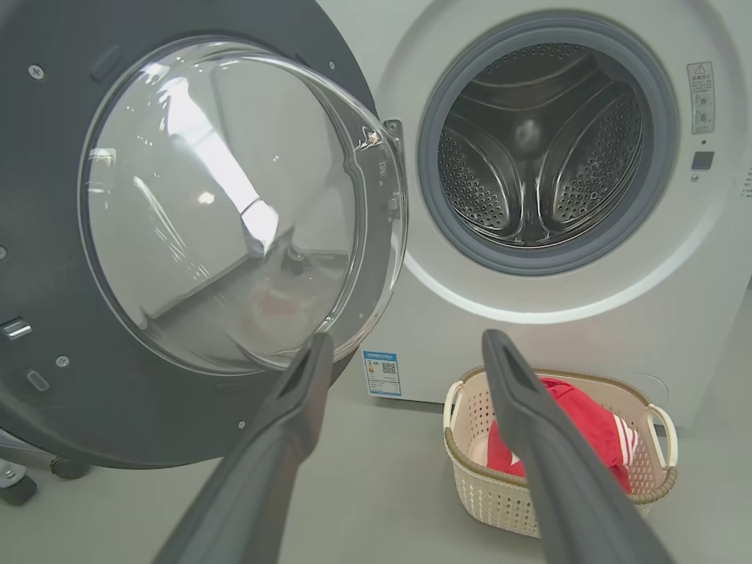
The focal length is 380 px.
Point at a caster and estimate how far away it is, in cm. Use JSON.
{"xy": [16, 490], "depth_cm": 51.3}
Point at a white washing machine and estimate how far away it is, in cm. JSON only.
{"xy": [589, 321], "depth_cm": 58.5}
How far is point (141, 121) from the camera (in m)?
0.238
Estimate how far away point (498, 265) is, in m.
0.596
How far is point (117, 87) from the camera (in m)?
0.224
